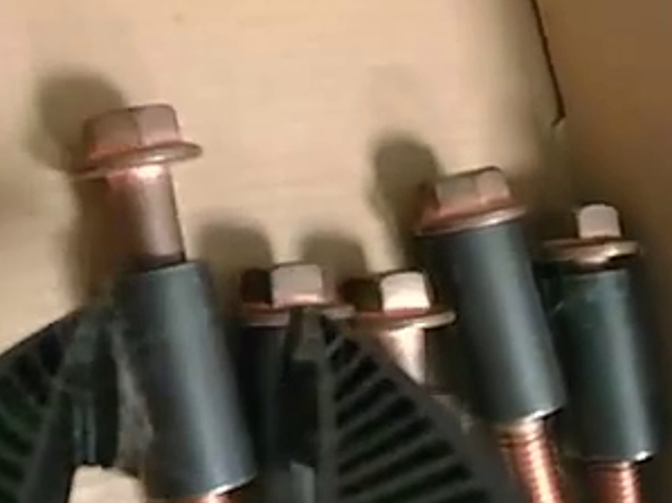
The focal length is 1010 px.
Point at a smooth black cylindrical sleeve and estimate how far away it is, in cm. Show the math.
Position in the image: (176, 340)
Edges: (164, 268), (203, 494)
Size in the image = sqrt((203 - 164)^2 + (494 - 268)^2) = 229 px
Actual size: about 3.3 cm
Depth = focal length * actual size / size in the image = 1010 * 3.3 / 229 = 14.6 cm
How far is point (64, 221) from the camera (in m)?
0.165
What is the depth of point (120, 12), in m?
0.177
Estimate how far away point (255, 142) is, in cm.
18.2
